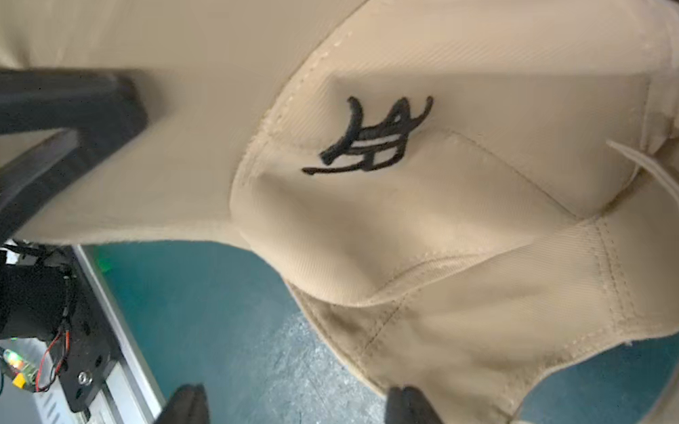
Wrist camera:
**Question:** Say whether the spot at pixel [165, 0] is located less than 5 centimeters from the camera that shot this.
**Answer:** No.

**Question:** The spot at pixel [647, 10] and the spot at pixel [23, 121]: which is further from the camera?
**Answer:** The spot at pixel [647, 10].

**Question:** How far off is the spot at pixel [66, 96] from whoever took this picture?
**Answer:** 8.8 centimeters.

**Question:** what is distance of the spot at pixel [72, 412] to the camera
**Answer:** 41.0 centimeters.

